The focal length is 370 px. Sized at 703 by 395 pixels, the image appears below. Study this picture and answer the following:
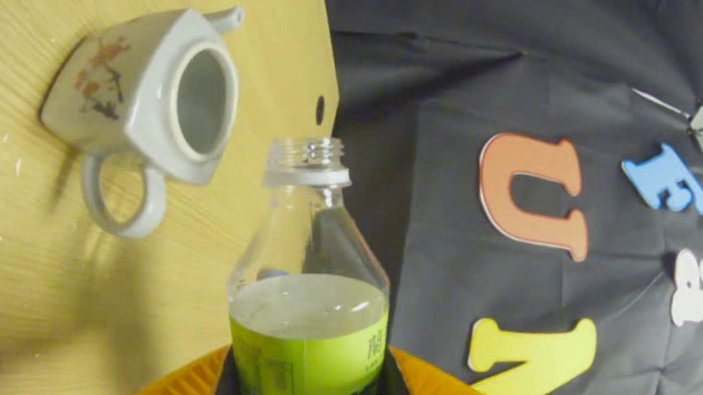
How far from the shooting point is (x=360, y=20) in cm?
88.4

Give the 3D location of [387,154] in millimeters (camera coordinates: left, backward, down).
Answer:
(-78, -749, -103)

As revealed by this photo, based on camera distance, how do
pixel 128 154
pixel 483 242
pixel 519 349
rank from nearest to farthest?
pixel 128 154 < pixel 519 349 < pixel 483 242

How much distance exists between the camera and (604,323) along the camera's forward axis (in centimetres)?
58.9

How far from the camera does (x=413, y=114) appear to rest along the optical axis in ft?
2.649

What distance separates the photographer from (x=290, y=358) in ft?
0.325

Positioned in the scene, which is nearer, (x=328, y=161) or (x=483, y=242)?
(x=328, y=161)

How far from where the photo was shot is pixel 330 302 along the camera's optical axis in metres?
0.106

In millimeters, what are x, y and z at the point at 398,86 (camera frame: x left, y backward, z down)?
(-123, -854, -315)

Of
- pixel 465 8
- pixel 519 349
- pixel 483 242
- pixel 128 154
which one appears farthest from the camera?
pixel 465 8

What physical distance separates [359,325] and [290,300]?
0.024 m

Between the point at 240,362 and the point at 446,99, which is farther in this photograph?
the point at 446,99

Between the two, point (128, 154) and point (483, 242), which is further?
point (483, 242)

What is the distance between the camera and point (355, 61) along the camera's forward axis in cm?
89.0

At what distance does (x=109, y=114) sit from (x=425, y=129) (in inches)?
29.75

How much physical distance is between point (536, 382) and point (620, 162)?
72.4 cm

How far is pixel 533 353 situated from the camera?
1.823 ft

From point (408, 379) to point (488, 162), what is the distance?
28.73 inches

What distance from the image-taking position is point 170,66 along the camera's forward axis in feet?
0.313

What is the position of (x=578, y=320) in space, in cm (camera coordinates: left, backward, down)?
(-48.0, -59.1, 28.7)

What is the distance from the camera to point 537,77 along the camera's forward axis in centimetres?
91.6

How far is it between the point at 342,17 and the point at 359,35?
0.282 ft

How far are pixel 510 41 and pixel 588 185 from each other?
1.689 ft
